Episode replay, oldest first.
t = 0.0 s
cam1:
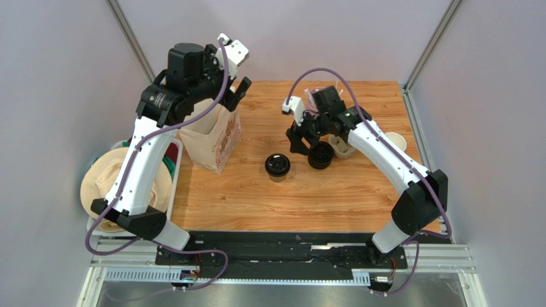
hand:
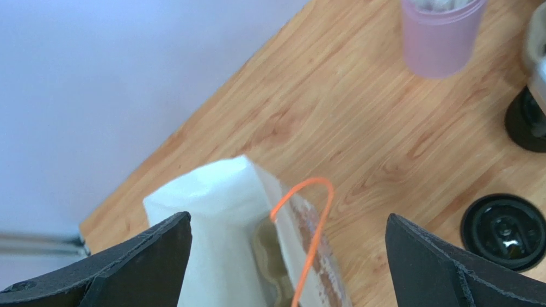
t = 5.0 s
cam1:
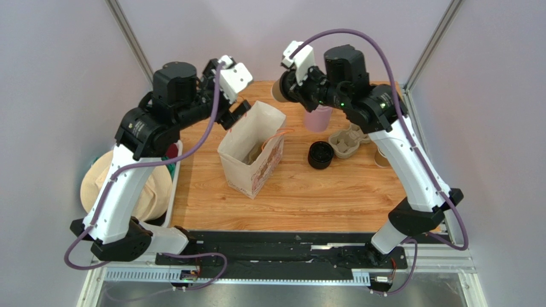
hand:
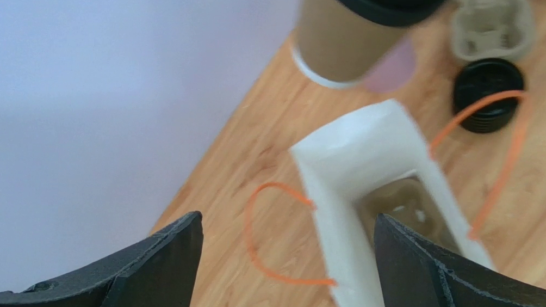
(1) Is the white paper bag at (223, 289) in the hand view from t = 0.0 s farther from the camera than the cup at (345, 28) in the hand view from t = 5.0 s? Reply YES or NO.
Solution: YES
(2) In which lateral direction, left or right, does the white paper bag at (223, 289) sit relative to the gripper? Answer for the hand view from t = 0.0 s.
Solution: left
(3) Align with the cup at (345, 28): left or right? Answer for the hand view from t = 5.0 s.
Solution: right
